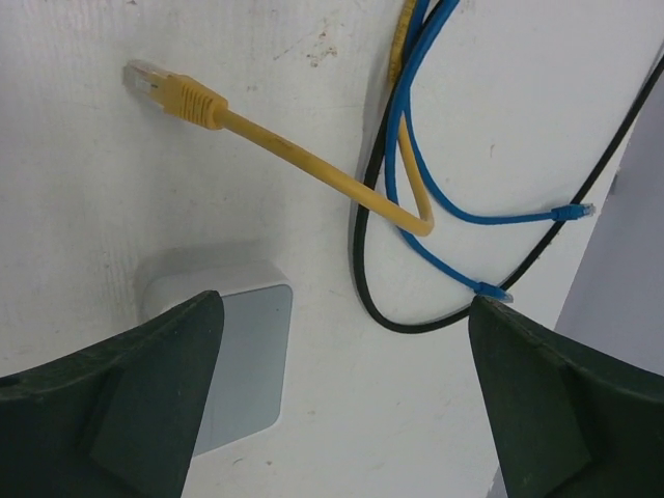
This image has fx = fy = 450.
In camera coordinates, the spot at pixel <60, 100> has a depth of 16 cm.
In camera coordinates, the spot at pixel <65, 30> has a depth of 15 cm.
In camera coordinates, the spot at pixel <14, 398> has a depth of 6 cm.
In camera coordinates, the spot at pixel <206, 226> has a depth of 21 cm.
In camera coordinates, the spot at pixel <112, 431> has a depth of 8 cm.
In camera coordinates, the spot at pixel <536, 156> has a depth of 34 cm.
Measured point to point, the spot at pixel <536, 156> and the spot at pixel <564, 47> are 8 cm apart.
